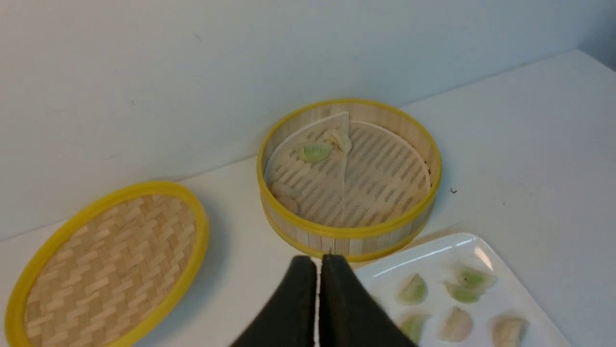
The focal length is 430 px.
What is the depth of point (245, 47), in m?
0.565
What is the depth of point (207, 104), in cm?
60.7
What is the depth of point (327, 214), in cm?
58.8
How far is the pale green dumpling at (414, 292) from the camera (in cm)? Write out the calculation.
True size ≈ 3.8 cm
Edge pixels: (406, 304), (424, 280)
Apparent size = √((424 − 406)² + (304 − 280)²) = 30 px
Distance = focal length × true size ÷ apparent size = 430 × 3.8 ÷ 30 = 54.5 cm
